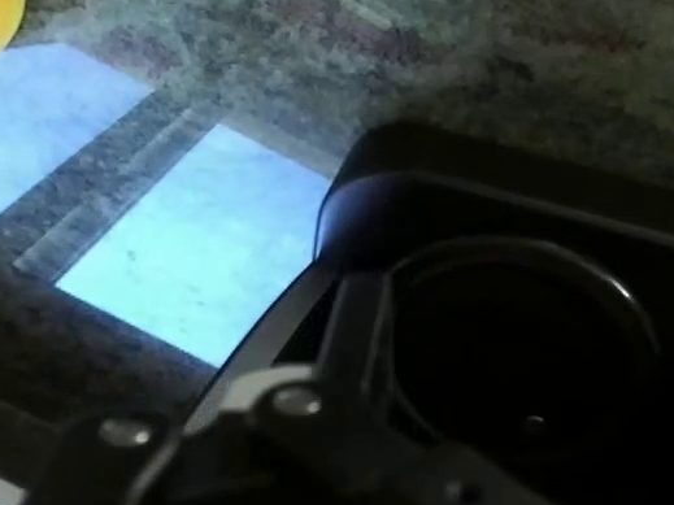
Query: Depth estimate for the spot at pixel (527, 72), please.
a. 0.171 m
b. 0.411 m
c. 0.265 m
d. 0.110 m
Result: b
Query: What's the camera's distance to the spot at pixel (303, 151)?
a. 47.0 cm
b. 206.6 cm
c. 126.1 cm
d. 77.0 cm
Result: a
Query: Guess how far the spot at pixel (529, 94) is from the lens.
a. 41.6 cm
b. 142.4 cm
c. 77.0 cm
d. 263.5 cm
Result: a
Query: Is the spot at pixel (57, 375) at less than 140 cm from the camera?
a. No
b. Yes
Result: b
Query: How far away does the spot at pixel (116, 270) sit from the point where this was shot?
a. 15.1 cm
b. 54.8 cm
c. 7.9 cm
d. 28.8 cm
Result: b
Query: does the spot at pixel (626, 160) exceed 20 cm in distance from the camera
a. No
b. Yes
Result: b
